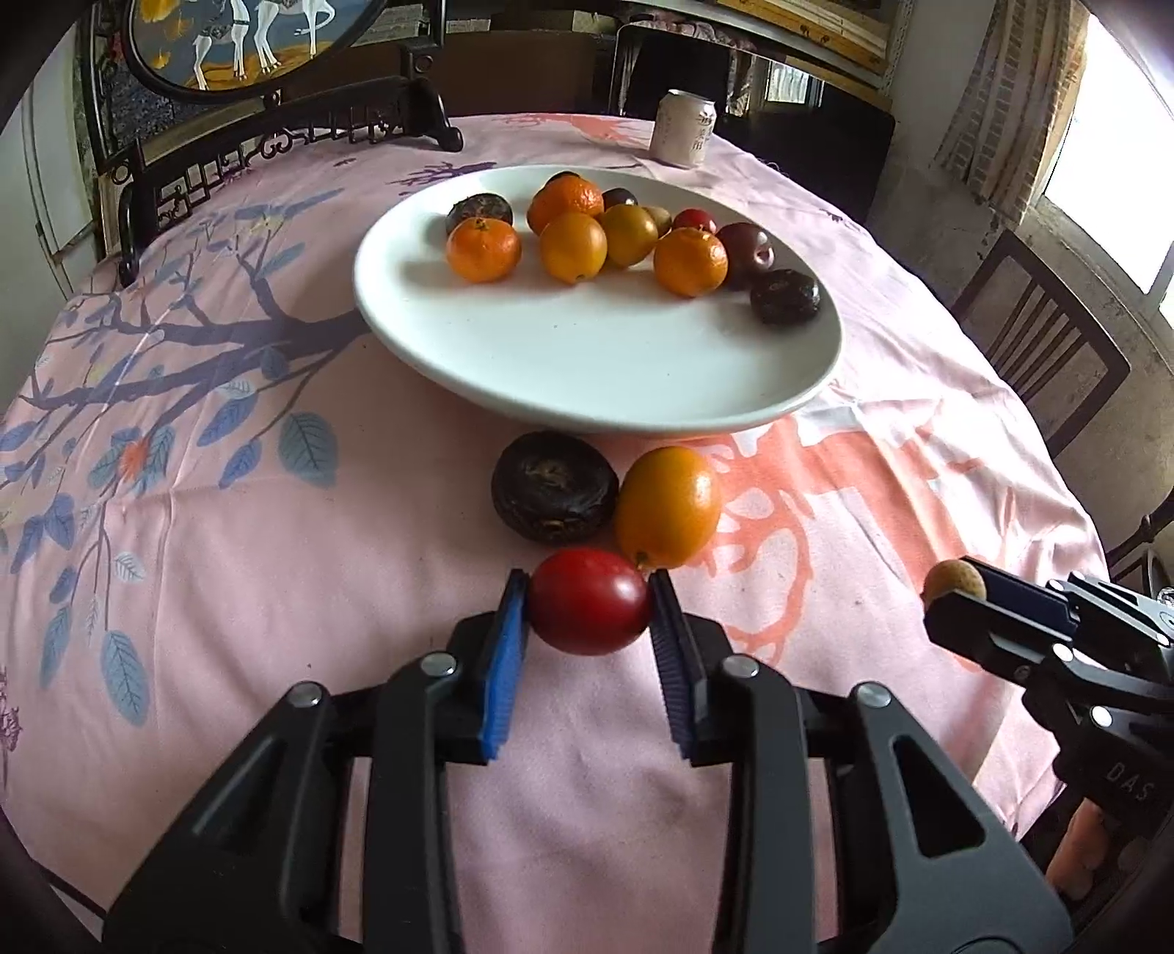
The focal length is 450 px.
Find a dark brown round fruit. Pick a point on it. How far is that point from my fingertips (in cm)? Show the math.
Where the fingertips would meet: at (586, 583), depth ≈ 13.1 cm
Dark brown round fruit: at (556, 492), depth ≈ 13.9 cm
Ahead = object depth - fingertip depth = 13.9 - 13.1 = 0.8 cm
Right of the fingertips ≈ -0.9 cm
Down from the fingertips ≈ -2.7 cm
Distance = sqrt(ahead^2 + right^2 + down^2) = sqrt(0.8^2 + (-0.9)^2 + (-2.7)^2) = 3.0 cm
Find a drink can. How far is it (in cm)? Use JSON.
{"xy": [687, 117], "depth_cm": 36.7}
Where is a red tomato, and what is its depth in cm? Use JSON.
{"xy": [588, 604], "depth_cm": 10.8}
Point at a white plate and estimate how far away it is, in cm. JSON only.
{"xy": [613, 352], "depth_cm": 20.0}
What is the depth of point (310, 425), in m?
0.16
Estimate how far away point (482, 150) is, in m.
0.38
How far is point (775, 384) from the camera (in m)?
0.19
